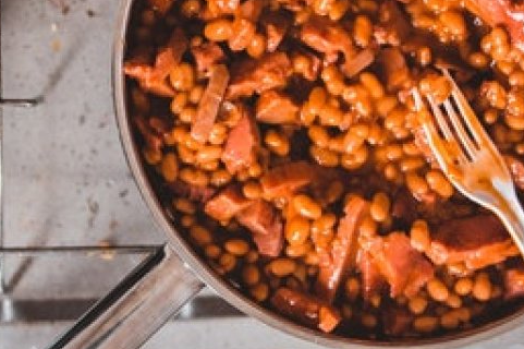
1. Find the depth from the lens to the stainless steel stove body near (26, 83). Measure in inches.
Estimated at 30.1 inches.
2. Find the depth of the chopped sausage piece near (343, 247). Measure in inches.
Estimated at 26.8 inches.
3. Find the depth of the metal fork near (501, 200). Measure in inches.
Estimated at 25.7 inches.
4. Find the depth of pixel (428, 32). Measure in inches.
Estimated at 27.0 inches.
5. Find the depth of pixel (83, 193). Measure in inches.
Estimated at 30.2 inches.
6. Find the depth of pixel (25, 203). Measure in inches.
Estimated at 30.2 inches.
